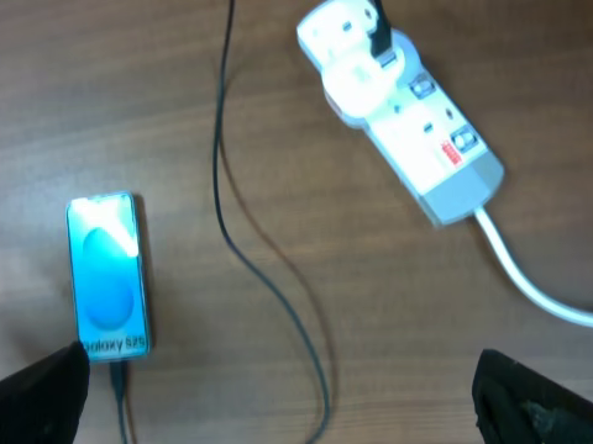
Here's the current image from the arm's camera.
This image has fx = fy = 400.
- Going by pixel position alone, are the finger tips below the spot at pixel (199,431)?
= no
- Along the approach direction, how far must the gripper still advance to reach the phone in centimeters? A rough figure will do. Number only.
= 24
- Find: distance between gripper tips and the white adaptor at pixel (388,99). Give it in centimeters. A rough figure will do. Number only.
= 25
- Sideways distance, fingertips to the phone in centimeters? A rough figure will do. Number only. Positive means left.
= +16
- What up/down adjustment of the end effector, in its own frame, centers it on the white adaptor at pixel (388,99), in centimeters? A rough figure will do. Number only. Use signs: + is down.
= -3
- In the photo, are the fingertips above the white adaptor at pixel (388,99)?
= no
